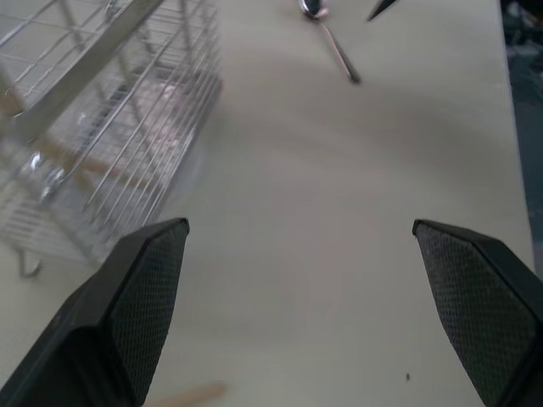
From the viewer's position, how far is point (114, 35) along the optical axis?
0.160 m

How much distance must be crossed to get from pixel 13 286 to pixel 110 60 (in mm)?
168

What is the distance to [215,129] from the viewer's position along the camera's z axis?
1.035 ft

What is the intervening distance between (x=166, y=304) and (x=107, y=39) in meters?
0.138

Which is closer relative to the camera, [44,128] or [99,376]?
[99,376]

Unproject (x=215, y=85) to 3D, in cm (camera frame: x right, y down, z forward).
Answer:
(-5.7, -11.8, 33.0)

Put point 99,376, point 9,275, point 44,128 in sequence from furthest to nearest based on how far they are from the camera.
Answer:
point 9,275
point 44,128
point 99,376

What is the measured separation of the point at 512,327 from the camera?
0.062m

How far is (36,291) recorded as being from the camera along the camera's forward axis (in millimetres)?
220

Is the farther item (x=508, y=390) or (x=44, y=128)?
(x=44, y=128)

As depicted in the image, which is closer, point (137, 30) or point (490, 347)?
point (490, 347)

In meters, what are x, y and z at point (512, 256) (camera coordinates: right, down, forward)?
(0.051, 0.011, 0.071)

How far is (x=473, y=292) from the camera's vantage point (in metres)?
0.074

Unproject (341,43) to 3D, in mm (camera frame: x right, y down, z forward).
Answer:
(85, -200, 412)

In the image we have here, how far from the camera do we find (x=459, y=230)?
0.282 feet

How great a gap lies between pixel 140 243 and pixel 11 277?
214 mm

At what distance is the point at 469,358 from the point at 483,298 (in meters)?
0.016

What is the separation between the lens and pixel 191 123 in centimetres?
31.1

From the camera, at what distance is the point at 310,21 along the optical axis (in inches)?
17.12

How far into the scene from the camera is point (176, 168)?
290 mm

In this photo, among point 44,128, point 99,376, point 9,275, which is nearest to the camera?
point 99,376
